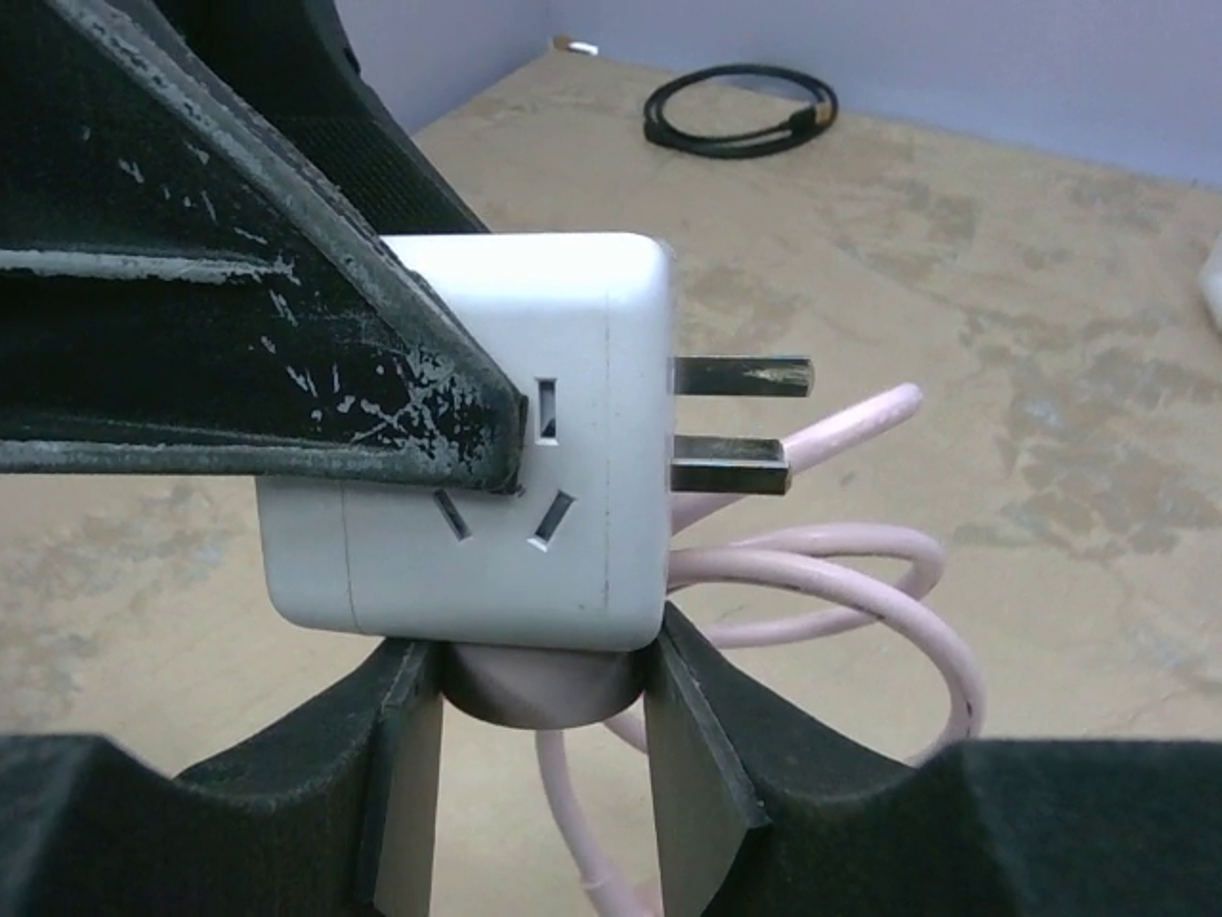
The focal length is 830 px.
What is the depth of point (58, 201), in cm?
9.3
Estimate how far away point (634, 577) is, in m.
0.108
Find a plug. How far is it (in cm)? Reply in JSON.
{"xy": [529, 568], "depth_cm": 10.9}
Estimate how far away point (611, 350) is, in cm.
10.1
